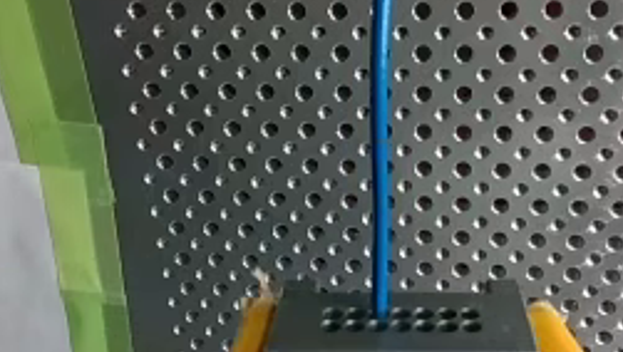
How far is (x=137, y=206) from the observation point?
0.431m

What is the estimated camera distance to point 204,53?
38.4 cm

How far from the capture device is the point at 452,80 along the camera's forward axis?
1.187ft

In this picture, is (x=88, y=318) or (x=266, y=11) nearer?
(x=266, y=11)

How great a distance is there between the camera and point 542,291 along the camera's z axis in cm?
39.8

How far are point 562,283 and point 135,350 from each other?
0.264 metres

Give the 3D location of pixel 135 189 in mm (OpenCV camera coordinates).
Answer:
(-97, 8, 427)

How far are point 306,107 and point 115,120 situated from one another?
0.342 feet

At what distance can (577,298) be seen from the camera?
0.395m

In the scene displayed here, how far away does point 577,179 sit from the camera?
368 mm

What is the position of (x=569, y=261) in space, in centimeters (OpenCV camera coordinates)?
(13.8, 4.6, 38.6)

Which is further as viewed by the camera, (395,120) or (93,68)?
(93,68)

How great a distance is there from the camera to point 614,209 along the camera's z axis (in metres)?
0.373

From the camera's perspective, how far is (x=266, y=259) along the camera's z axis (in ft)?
1.401

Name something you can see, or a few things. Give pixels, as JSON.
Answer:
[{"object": "blue cable", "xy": [380, 97]}]

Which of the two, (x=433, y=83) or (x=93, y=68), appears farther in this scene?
(x=93, y=68)

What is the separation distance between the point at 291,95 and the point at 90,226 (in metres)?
0.148

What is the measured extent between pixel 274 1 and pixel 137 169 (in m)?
0.124
